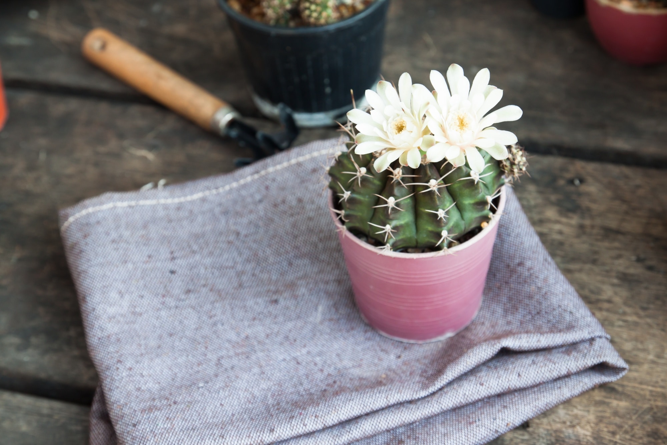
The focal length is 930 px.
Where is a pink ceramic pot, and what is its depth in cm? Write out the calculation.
Position in the image: (419, 284)
Opposite edges: (353, 288), (485, 279)
Size in pixels = sqrt((485 - 353)**2 + (288 - 279)**2) = 132 px
Real size ~ 5.3 cm
Distance = focal length * real size / size in pixels = 930 * 5.3 / 132 = 37.3 cm
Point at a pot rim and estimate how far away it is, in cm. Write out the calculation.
Position in the image: (422, 254)
Opposite edges: (336, 228), (492, 228)
Size in pixels = 492 - 336 = 156 px
Real size ~ 5.9 cm
Distance = focal length * real size / size in pixels = 930 * 5.9 / 156 = 35.2 cm
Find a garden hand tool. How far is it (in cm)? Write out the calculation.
Position in the image: (183, 94)
Opposite edges: (83, 40), (283, 148)
Size in pixels = sqrt((283 - 83)**2 + (148 - 40)**2) = 227 px
Real size ~ 12.4 cm
Distance = focal length * real size / size in pixels = 930 * 12.4 / 227 = 50.8 cm
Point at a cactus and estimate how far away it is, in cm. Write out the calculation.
Position in the image: (417, 200)
Opposite edges: (336, 204), (524, 170)
Size in pixels = sqrt((524 - 336)**2 + (204 - 170)**2) = 191 px
Real size ~ 7.0 cm
Distance = focal length * real size / size in pixels = 930 * 7.0 / 191 = 34.1 cm
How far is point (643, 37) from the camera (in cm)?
49.1
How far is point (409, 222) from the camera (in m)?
0.339
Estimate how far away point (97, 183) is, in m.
0.488
